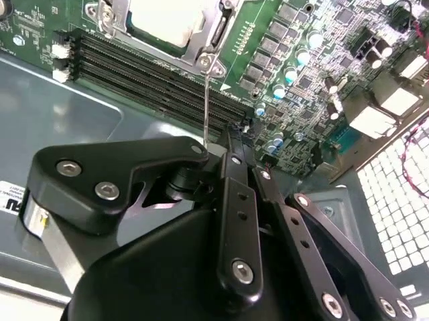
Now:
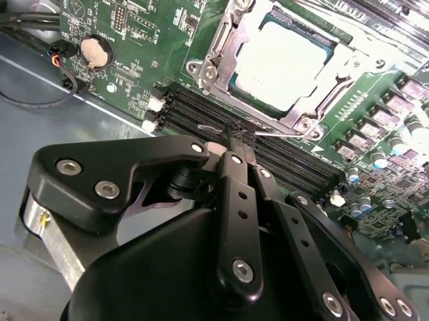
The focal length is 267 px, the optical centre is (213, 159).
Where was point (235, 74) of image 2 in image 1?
[129, 12]
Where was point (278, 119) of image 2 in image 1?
[179, 57]
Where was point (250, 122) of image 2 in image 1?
[158, 65]
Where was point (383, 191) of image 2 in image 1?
[291, 125]
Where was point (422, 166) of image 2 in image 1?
[318, 94]
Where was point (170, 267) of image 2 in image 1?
on the gripper
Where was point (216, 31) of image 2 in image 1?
out of view
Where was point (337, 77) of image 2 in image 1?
[223, 8]
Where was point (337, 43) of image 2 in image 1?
out of view
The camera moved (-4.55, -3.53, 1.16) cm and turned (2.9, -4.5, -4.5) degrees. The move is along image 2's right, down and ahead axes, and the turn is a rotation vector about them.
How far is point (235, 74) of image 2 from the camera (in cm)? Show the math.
Match in image 1: (129, 12)
Lens distortion: small
With the camera's turn undone = (129, 12) rotated by (-2.9, 4.5, 4.5) degrees = (164, 27)
Shift in x = 164 - 235 = -71 px
Pixels from centre = 164 - 213 = -49 px
Depth = (focal length * move right - pixels from centre * move ahead) / shift = (267 * (-4.55) - (-49) * 1.16) / (-71) = (-1214.85 - (-56.84)) / (-71) = -1158.01 / (-71) = 16.3 cm
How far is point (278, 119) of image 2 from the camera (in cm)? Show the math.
Match in image 1: (179, 57)
Lens distortion: small
With the camera's turn undone = (179, 57) rotated by (-2.9, 4.5, 4.5) degrees = (208, 71)
Shift in x = 208 - 278 = -70 px
Pixels from centre = 208 - 213 = -5 px
Depth = (focal length * move right - pixels from centre * move ahead) / shift = (267 * (-4.55) - (-5) * 1.16) / (-70) = (-1214.85 - (-5.8)) / (-70) = -1209.05 / (-70) = 17.3 cm
